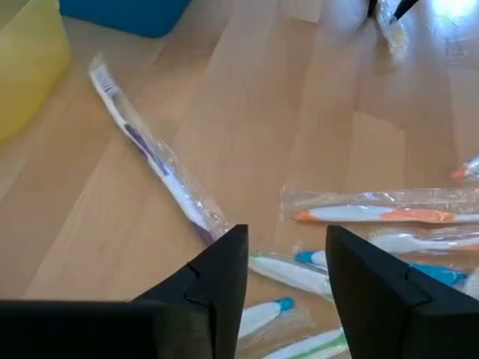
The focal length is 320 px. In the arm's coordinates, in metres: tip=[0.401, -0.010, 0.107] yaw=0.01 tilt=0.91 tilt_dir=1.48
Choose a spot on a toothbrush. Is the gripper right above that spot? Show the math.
Toothbrush: at (258, 314)
Where the gripper would land: (253, 302)
Gap right in the picture ≈ 0.003 m
Gap up in the picture ≈ -0.006 m
Picture right, in the arm's axes = (cos(yaw), sin(yaw)) = (cos(0.01), sin(0.01)) = (1.000, 0.010)
Picture up, in the arm's axes = (-sin(yaw), cos(yaw)) = (-0.010, 1.000)
Move = gap right × picture right + gap up × picture up = 0.003 × (1.000, 0.010) + (-0.006) × (-0.010, 1.000) = (0.003, -0.006) m
Target = tip + move = (0.401, -0.010) + (0.003, -0.006) = (0.404, -0.016) m
Length of the move = √(0.003² + (-0.006)²) = 0.007 m
Lined up (within 0.02 m)? 0.007 < 0.02, so yes
